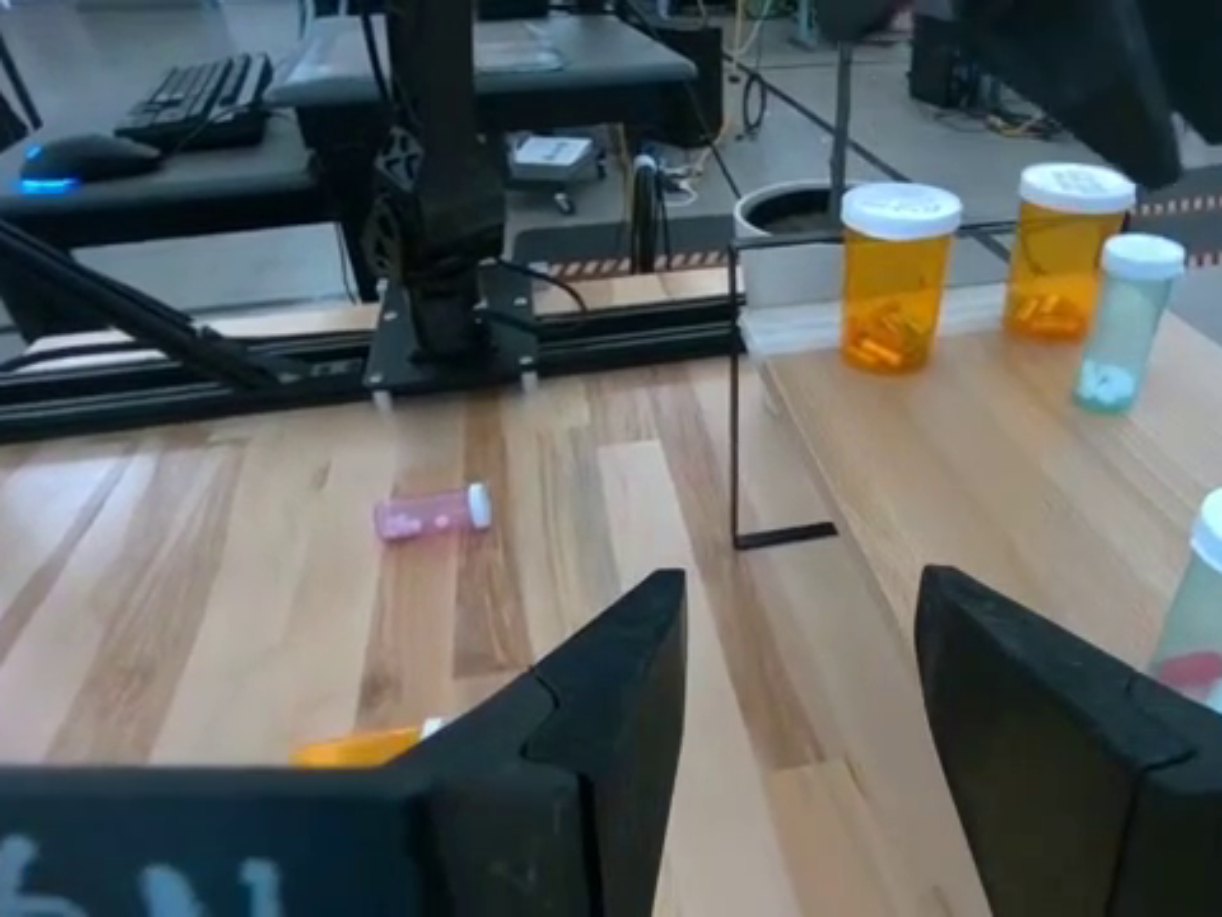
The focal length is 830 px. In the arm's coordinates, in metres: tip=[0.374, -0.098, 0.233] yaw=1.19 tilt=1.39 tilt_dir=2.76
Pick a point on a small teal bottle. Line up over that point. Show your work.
Small teal bottle: pixel (1141, 258)
Going straight down, the gripper lands: below the image
Gap right in the image ≈ 0.136 m
Gap up in the image ≈ 0.201 m
Image right, in the arm's axes = (cos(yaw), sin(yaw)) = (cos(1.19), sin(1.19)) = (0.372, 0.928)
Image up, in the arm's axes = (-sin(yaw), cos(yaw)) = (-0.928, 0.372)
Move = gap right × image right + gap up × image up = 0.136 × (0.372, 0.928) + 0.201 × (-0.928, 0.372) = (-0.136, 0.201) m
New position = tip + move = (0.374, -0.098) + (-0.136, 0.201) = (0.238, 0.103) m
Length of the move = √((-0.136)² + 0.201²) = 0.243 m
Already lined up (within 0.02 m)? 0.243 ≥ 0.02, so no
